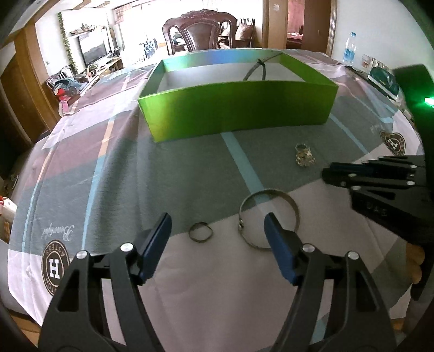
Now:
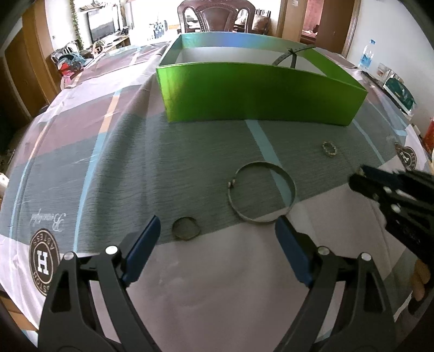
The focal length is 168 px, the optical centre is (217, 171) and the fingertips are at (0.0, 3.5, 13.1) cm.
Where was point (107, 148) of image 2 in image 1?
[106, 169]
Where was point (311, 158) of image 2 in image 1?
[286, 160]
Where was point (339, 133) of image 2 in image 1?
[315, 132]
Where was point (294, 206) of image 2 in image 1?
[265, 204]
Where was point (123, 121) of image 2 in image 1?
[117, 145]
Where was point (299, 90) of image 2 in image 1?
[270, 99]
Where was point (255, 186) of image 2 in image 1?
[229, 190]
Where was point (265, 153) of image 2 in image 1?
[238, 161]
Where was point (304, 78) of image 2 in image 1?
[274, 87]
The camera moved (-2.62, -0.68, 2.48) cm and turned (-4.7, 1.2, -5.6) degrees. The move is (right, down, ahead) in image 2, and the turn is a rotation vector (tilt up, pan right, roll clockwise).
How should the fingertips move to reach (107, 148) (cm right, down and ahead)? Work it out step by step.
In image 1: (106, 169)
Lens distortion: too large to triangulate
Depth: about 14.9 cm
Right of the camera: about -11.7 cm
Down from the camera: about -2.5 cm
From the fingertips = (right, down, depth) - fingertips = (-11.7, -2.5, 14.9) - (0.0, 3.5, 13.1) = (-11.7, -6.0, 1.8) cm
Would the fingertips close on that exact spot? no
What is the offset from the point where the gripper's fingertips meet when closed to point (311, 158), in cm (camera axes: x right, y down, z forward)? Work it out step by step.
In image 1: (286, 160)
Lens distortion: too large to triangulate
Depth: about 16.4 cm
Right of the camera: about 10.4 cm
Down from the camera: about -1.5 cm
From the fingertips = (right, down, depth) - fingertips = (10.4, -1.5, 16.4) - (0.0, 3.5, 13.1) = (10.4, -5.0, 3.3) cm
Would the fingertips close on that exact spot? no
